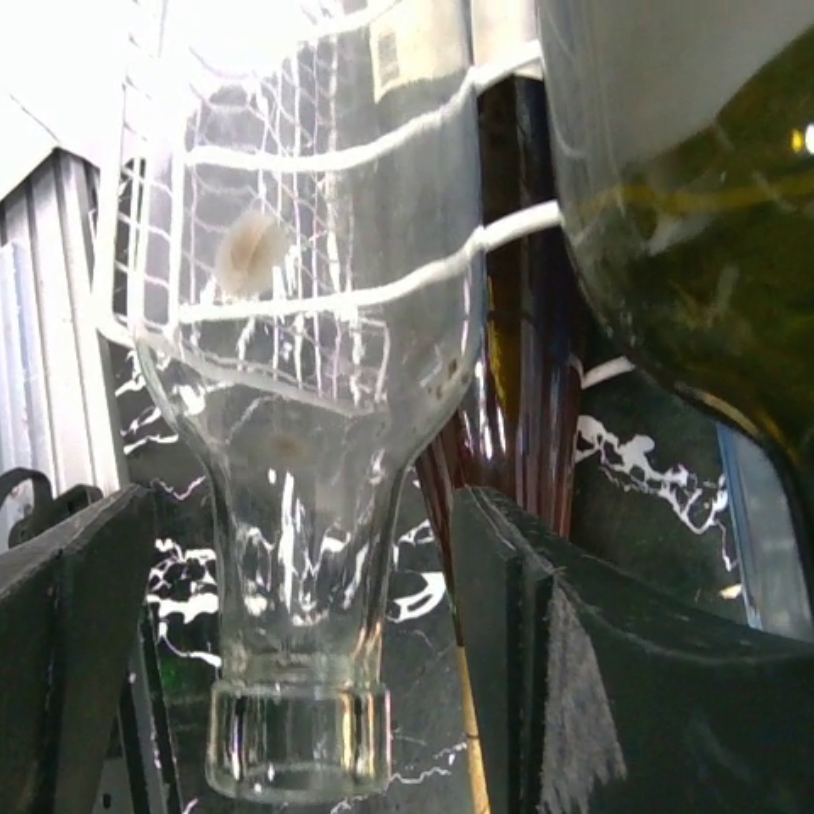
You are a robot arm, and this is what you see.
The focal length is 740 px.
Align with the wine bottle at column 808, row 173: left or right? Right, that's it.
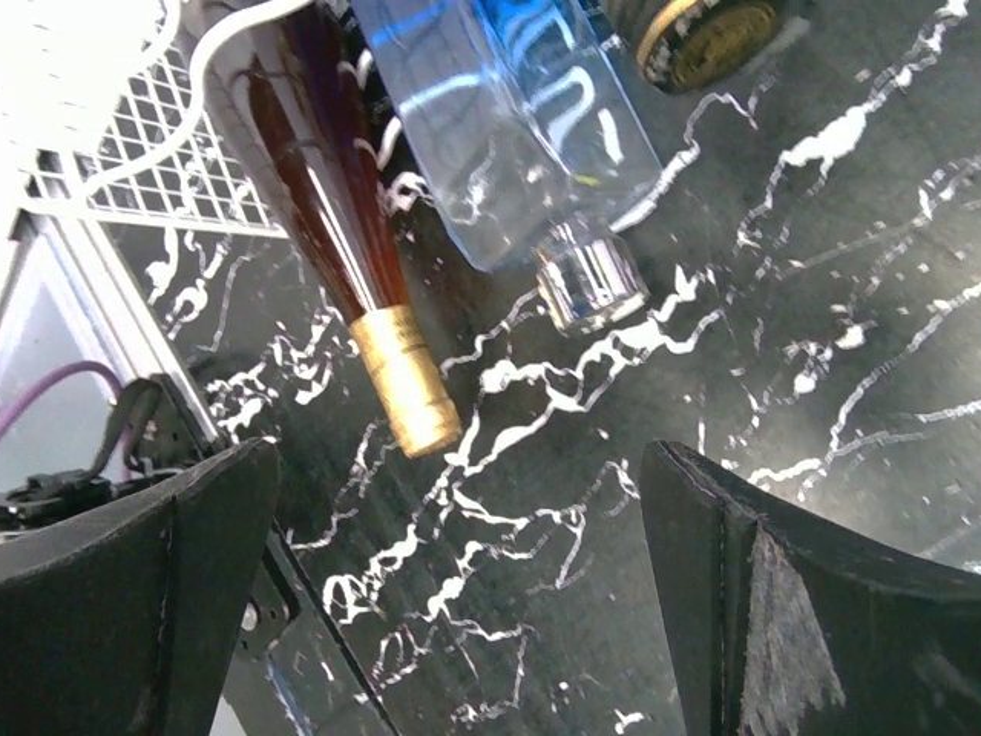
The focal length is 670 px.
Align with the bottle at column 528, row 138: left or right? Right, that's it.
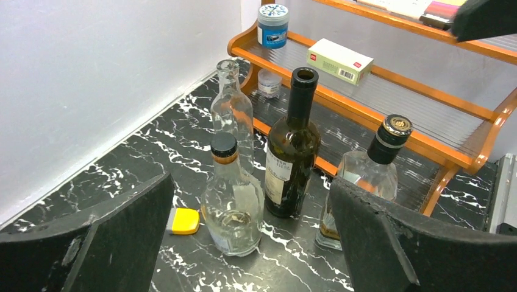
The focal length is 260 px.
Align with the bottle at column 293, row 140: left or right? Right, that's it.
